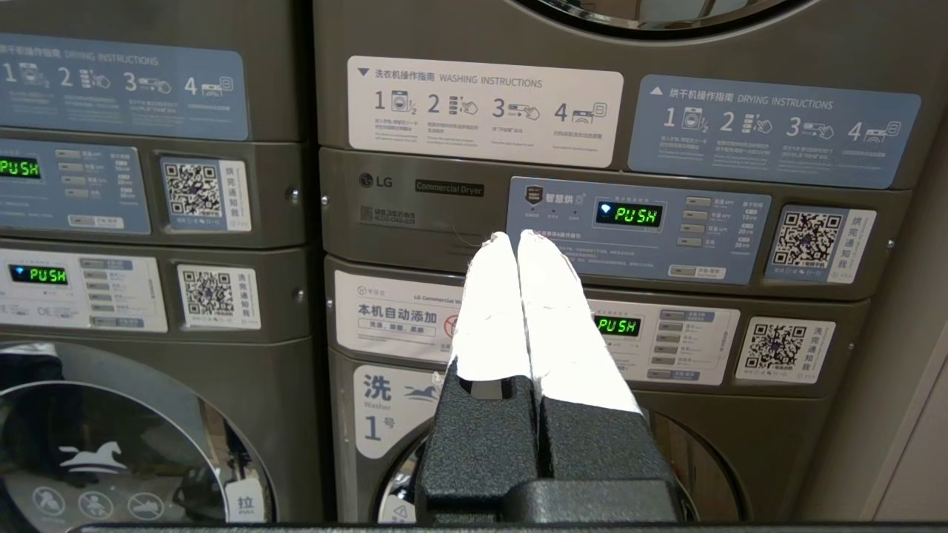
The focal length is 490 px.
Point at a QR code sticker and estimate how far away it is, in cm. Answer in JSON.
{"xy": [808, 234], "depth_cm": 53.7}
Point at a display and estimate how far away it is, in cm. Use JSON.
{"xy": [613, 213], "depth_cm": 52.8}
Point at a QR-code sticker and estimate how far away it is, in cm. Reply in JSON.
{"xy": [785, 341], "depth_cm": 58.6}
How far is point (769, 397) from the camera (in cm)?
61.7
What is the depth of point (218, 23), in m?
0.513
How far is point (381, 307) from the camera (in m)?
0.599
